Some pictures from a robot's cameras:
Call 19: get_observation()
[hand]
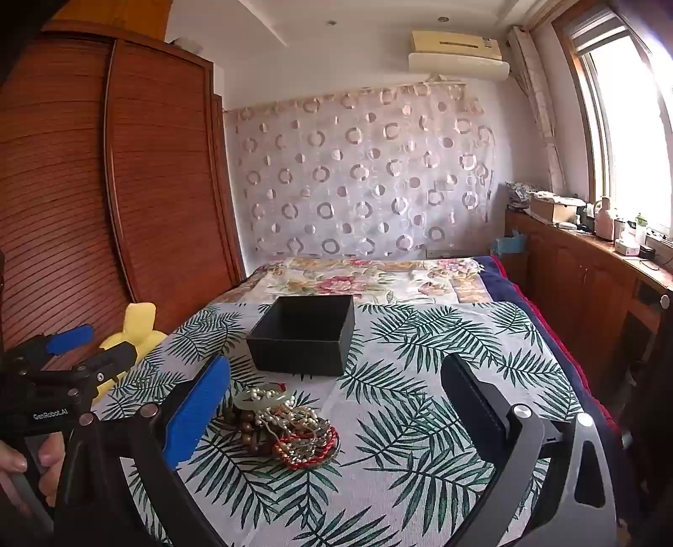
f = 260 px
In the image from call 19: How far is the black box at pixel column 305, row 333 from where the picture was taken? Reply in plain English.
I'd estimate 429mm.
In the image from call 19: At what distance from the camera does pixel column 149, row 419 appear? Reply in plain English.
59mm.
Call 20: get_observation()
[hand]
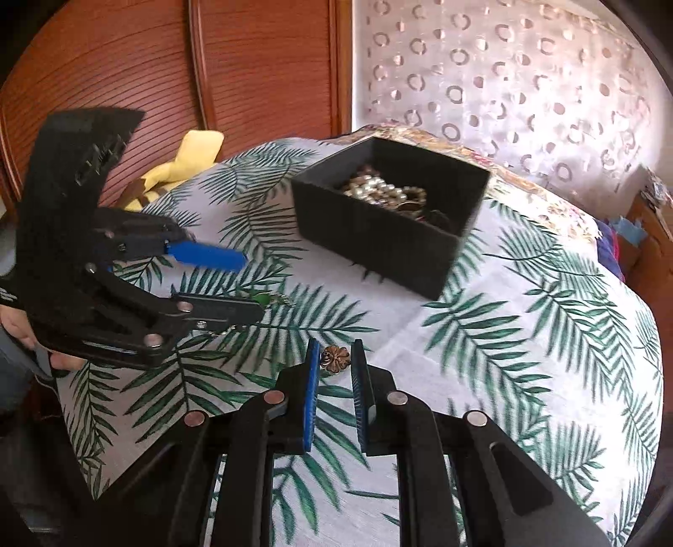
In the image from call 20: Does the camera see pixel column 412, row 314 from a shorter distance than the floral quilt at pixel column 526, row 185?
Yes.
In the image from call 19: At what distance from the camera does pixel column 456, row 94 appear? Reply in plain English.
It's roughly 1559mm from the lens.
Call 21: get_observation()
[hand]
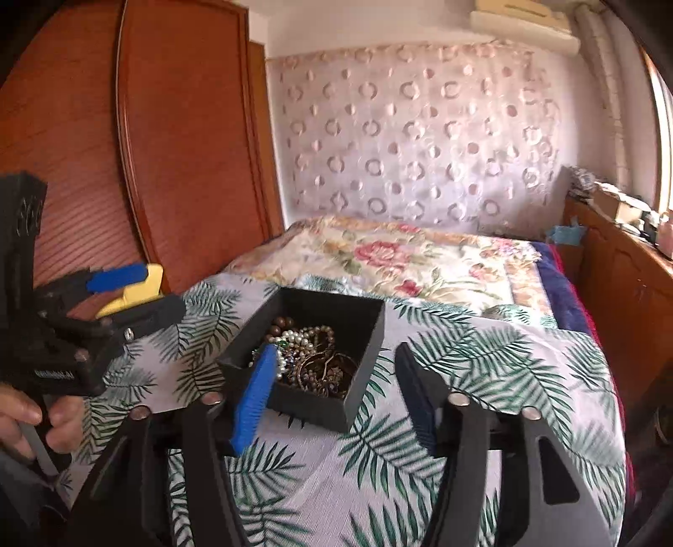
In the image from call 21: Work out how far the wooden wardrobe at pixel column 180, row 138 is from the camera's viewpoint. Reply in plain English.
It's about 773mm away.
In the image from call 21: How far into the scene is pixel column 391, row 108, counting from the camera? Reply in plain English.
1599mm.
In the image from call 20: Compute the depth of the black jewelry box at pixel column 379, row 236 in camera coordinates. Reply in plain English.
That's 163mm.
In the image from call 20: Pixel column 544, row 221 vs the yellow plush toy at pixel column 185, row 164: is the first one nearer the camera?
No.
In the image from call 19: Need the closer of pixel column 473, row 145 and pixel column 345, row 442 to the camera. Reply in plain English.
pixel column 345, row 442
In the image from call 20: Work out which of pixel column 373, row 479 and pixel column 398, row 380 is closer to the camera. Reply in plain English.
Pixel column 373, row 479 is in front.
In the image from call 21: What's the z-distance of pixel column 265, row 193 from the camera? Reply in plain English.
1339mm from the camera.
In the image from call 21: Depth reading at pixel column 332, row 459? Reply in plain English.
That's 179mm.
